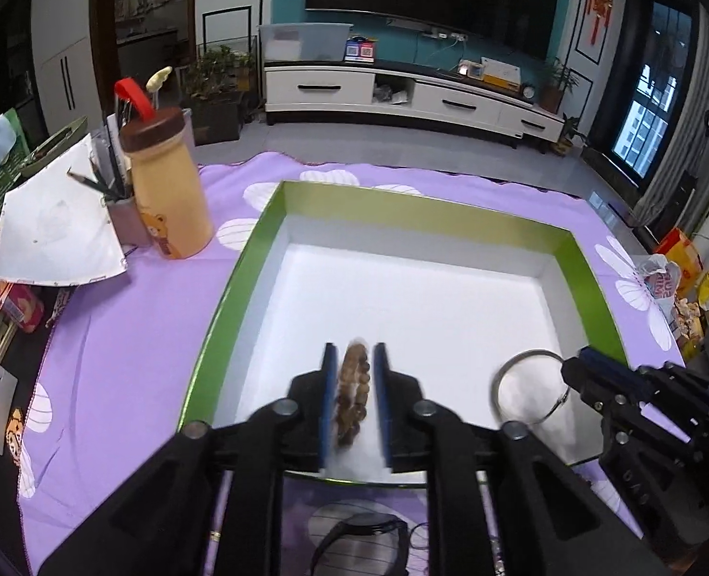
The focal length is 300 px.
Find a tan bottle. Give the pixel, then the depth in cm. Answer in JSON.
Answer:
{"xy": [168, 188], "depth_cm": 20.6}

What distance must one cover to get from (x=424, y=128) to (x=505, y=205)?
5.010 feet

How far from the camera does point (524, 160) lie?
1.613 m

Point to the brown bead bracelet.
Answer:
(353, 394)

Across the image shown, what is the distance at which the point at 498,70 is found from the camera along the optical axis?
144.9cm

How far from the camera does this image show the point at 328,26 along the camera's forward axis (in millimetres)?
1059

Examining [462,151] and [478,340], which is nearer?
[478,340]

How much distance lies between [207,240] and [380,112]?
1585 mm

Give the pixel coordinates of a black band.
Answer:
(360, 553)

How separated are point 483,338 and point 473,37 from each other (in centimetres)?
209.1

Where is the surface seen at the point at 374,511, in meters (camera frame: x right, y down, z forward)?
(0.013, 0.142, 0.147)

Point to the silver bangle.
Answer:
(531, 387)

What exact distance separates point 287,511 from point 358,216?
23.2 cm

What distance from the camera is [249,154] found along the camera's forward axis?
1.273 m

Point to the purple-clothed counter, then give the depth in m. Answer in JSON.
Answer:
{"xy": [127, 337], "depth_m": 0.197}

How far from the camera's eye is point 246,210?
12.27 inches

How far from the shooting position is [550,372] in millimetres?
211

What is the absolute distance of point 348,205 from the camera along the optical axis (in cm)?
23.9

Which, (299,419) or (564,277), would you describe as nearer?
(299,419)

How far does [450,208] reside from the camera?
23.0 centimetres

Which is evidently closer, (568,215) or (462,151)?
(568,215)

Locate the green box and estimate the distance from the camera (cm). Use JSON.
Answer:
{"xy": [219, 318], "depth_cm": 14.4}

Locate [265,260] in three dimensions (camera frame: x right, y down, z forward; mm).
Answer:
(-67, -21, 216)
